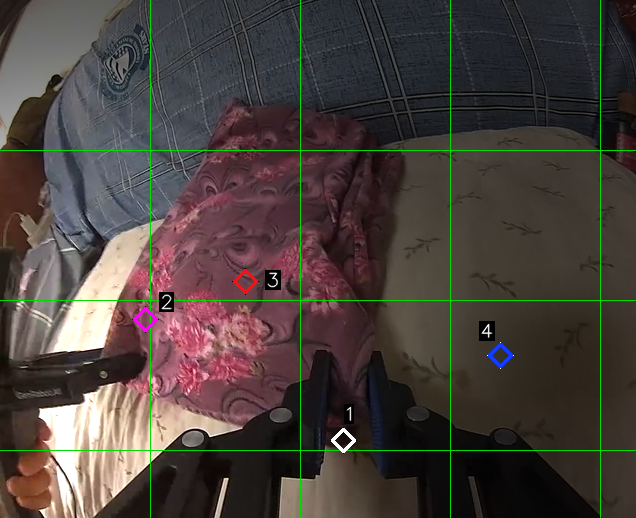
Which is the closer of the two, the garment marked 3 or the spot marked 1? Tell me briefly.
The spot marked 1, I think.

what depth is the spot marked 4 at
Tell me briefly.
Somewhere near 11.3cm.

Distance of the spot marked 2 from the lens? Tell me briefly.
Roughly 19.4cm from the viewpoint.

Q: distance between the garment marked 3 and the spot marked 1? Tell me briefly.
That's roughly 10.4cm.

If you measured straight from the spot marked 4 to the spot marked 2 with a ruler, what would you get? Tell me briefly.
It's about 23.8cm.

